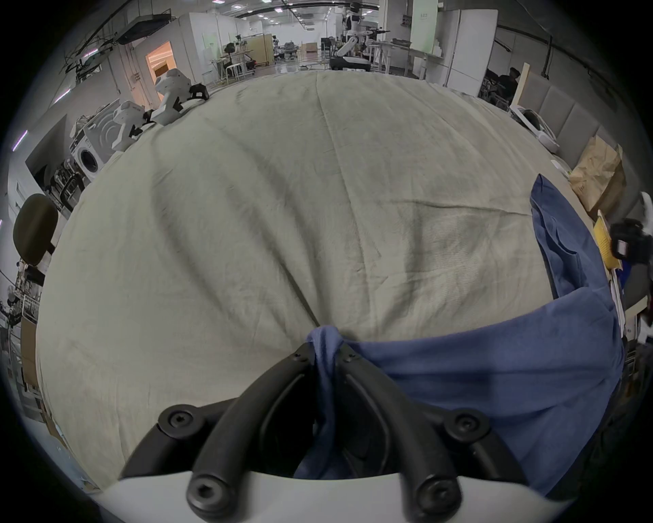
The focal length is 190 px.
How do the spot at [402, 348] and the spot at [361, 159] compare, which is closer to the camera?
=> spot at [402, 348]
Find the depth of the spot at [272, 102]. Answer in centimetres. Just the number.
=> 26.6
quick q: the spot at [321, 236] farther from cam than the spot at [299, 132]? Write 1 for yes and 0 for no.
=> 0
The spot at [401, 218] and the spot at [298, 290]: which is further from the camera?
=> spot at [401, 218]
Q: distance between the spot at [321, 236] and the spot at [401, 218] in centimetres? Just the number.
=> 5.8
